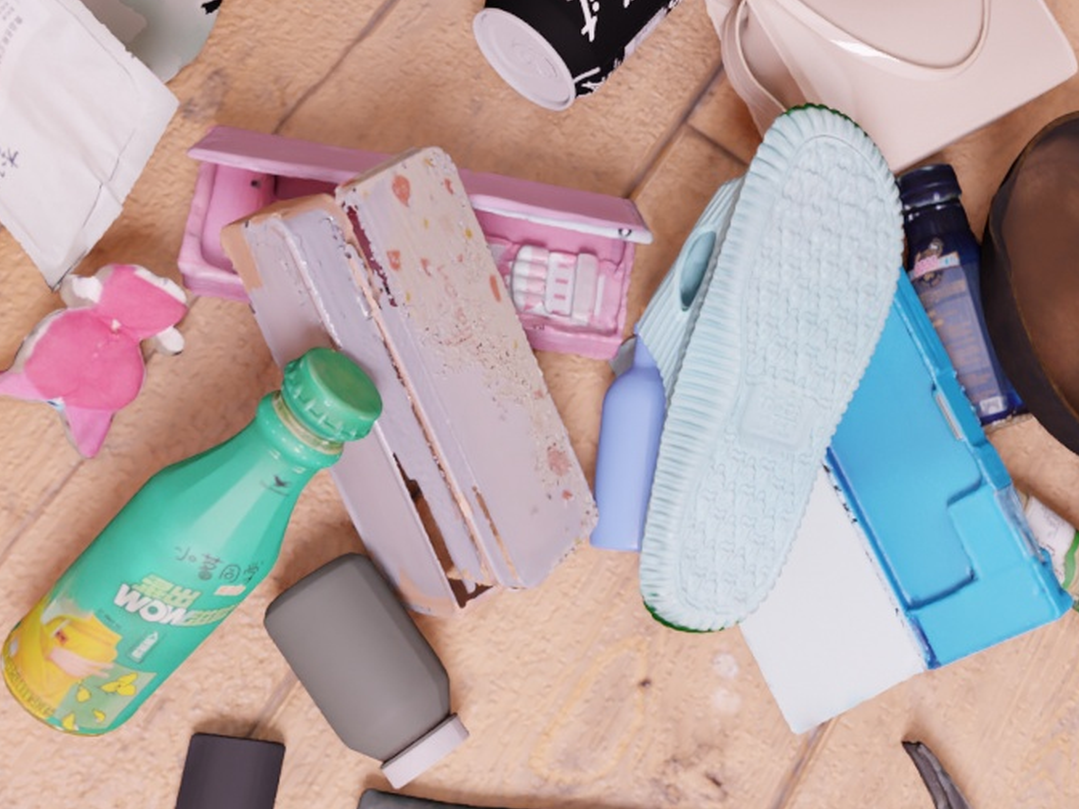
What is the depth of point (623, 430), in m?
0.761
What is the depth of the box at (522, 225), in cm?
76.0
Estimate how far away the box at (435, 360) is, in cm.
71.5
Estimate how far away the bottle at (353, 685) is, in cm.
72.0
